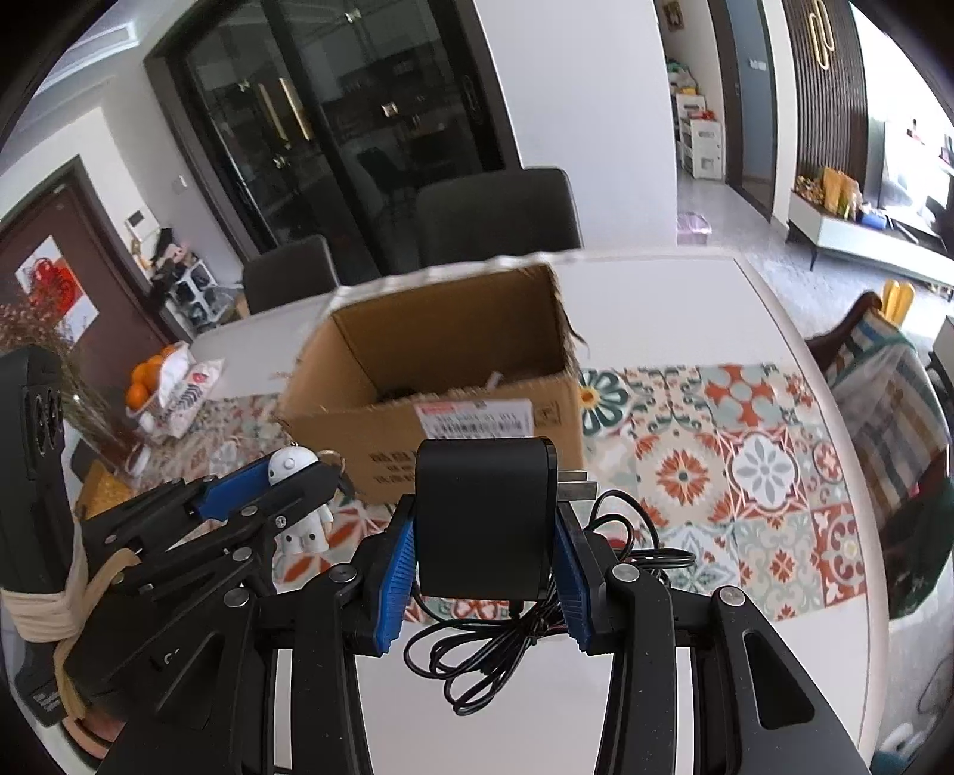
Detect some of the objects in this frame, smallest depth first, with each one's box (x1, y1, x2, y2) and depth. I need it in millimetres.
patterned table runner: [140, 364, 866, 620]; 294 mm
cardboard box: [276, 264, 583, 504]; 390 mm
white plastic bag: [164, 359, 224, 439]; 587 mm
dark gray chair: [417, 168, 583, 266]; 718 mm
dark gray chair: [243, 235, 341, 314]; 801 mm

